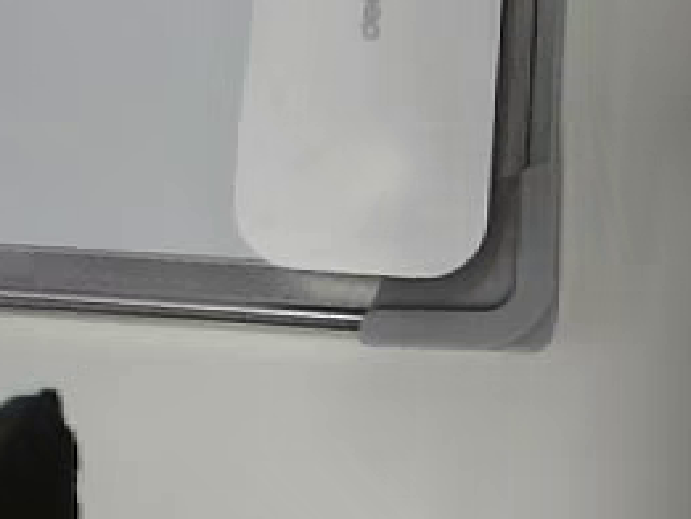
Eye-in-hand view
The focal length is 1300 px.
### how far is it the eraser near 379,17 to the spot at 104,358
11.5 centimetres

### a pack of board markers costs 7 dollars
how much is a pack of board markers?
7 dollars

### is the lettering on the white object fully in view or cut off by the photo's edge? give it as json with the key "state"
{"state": "cut off"}

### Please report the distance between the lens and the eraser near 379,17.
30.7 centimetres

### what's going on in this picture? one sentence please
a white object with rounded corners and faint grey lettering sits over the corner of a grey-framed board, against a pale background, with a dark shape at the lower left edge.

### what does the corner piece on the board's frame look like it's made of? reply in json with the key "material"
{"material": "plastic"}

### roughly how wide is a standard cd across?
about 12 cm

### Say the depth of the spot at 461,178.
30.0 centimetres

